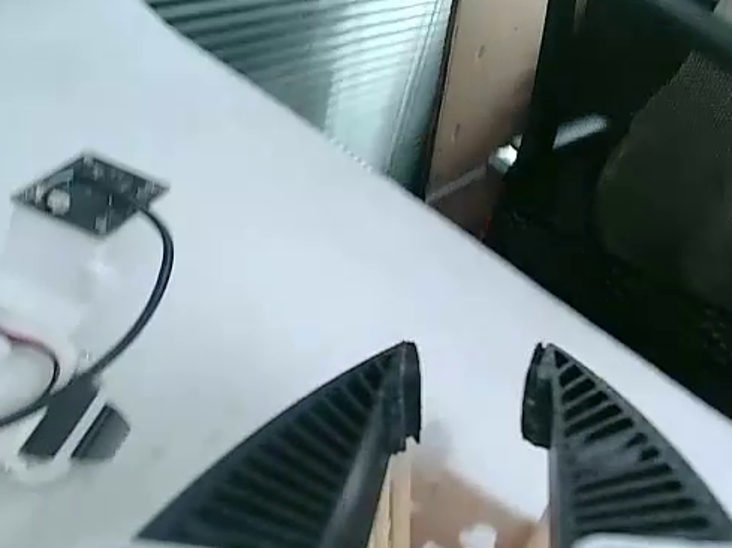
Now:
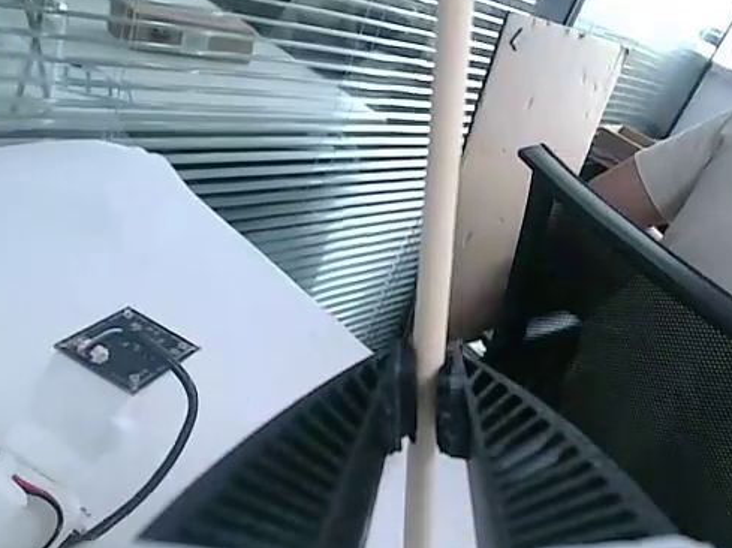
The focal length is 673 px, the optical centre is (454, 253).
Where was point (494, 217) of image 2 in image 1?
[508, 27]
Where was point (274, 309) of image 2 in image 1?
[269, 145]
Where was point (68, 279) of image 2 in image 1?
[49, 133]
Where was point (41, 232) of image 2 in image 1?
[13, 87]
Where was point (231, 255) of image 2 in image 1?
[216, 92]
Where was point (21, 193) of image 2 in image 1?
out of view
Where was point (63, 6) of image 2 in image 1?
out of view
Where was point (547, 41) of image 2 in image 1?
out of view
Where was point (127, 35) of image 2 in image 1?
out of view
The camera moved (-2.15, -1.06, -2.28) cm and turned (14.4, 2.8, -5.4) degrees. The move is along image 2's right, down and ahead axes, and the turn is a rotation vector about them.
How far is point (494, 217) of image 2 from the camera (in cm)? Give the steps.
In image 1: (508, 27)
Lens distortion: small
With the camera's turn undone = (508, 27) rotated by (-14.4, -2.8, 5.4) degrees = (485, 208)
Parallax in x = 485 − 494 = -9 px, too small to triangulate
Depth by eye ≈ 118.4 cm
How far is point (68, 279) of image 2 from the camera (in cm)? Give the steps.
In image 1: (49, 133)
Lens distortion: small
With the camera's turn undone = (49, 133) rotated by (-14.4, -2.8, 5.4) degrees = (17, 263)
Parallax in x = 17 − 68 = -51 px
Pixels from centre = 17 − 454 = -437 px
Depth = (focal length × move right − pixels from centre × move ahead) ÷ parallax = (673 × (-2.15) − (-437) × (-2.28)) ÷ (-51) = (-1446.95 − 996.36) ÷ (-51) = -2443.31 ÷ (-51) = 47.9 cm
